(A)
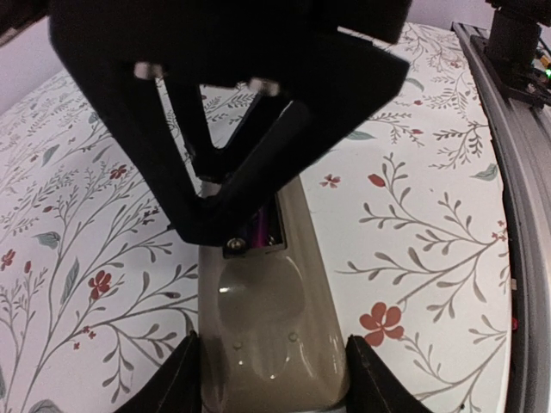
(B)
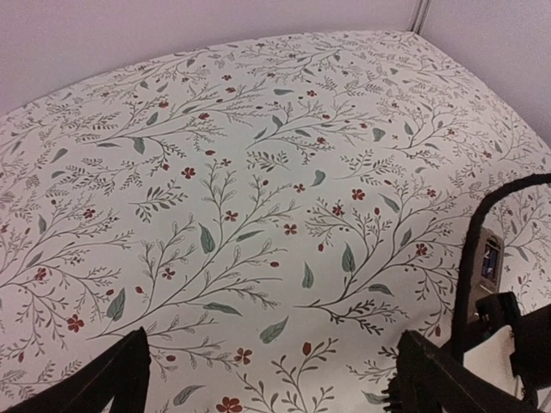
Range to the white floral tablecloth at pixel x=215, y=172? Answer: ~33.5 centimetres
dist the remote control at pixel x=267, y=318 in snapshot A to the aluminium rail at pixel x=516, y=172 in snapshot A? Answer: ~18.4 centimetres
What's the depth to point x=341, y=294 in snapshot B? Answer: ~26.0 centimetres
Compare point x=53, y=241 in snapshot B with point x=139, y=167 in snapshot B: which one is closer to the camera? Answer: point x=53, y=241 in snapshot B
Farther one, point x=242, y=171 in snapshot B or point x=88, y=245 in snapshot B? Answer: point x=242, y=171 in snapshot B
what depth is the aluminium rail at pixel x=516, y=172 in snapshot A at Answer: ~14.8 centimetres
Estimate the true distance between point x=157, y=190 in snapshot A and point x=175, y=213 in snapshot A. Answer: ~1.1 centimetres
